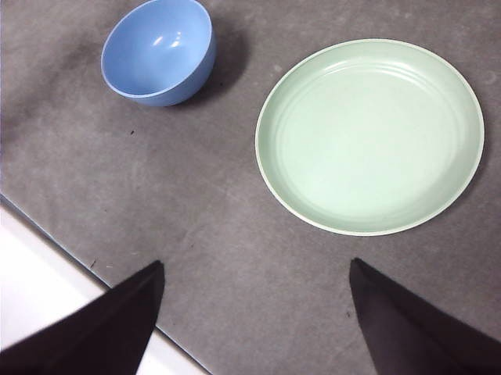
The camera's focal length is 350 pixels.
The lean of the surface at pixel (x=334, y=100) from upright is 84°.
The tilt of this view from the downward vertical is 25°.
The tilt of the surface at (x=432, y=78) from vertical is 45°.
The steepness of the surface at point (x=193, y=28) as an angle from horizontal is 58°.
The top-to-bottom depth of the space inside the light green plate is 2.4 cm.
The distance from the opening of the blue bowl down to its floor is 4.9 cm.
